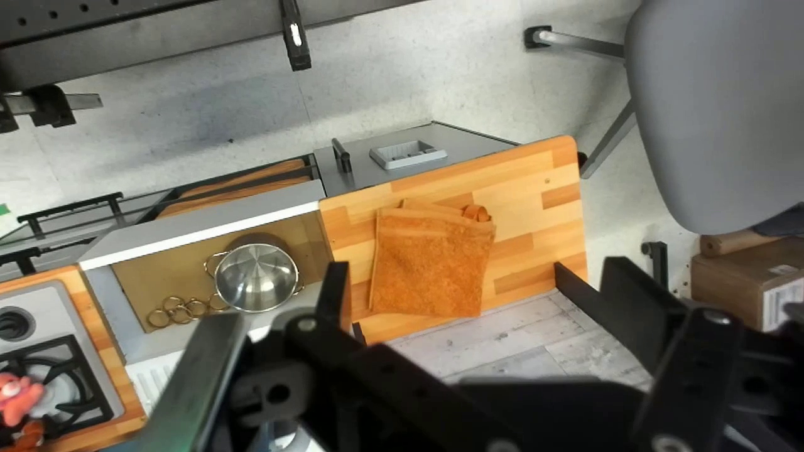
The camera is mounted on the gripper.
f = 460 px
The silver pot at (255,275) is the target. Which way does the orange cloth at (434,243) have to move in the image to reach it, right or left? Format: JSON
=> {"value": "left"}
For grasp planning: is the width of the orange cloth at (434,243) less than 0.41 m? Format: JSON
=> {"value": true}
